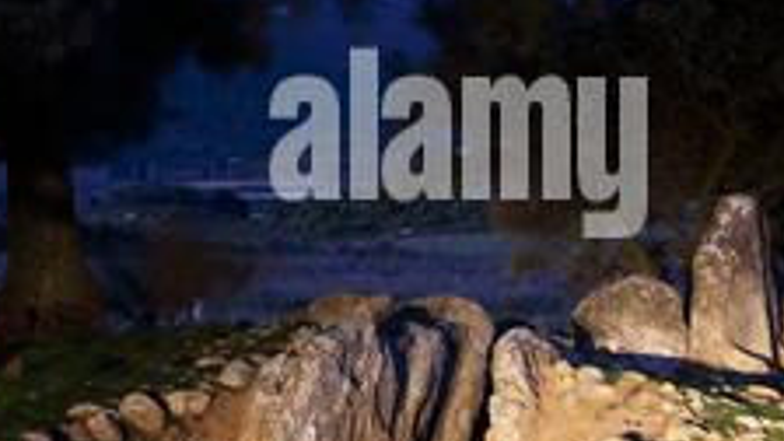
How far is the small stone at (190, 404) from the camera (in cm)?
1068.0
